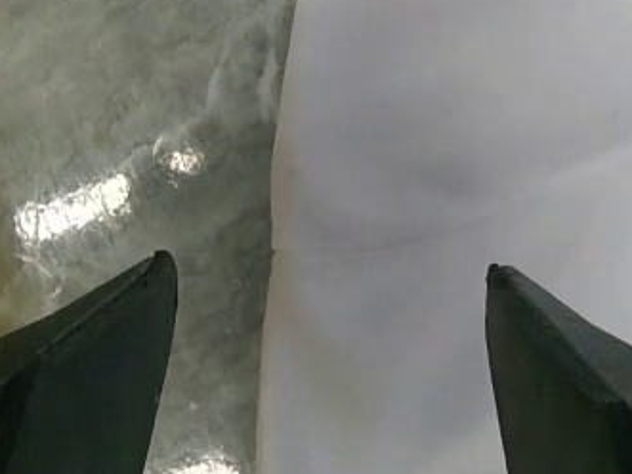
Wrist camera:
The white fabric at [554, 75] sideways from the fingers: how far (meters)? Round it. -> Right by 0.07 m.
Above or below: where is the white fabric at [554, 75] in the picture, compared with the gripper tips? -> Above.
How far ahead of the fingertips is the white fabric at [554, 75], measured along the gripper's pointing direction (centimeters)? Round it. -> 10 cm.
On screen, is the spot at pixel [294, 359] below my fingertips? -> Yes.
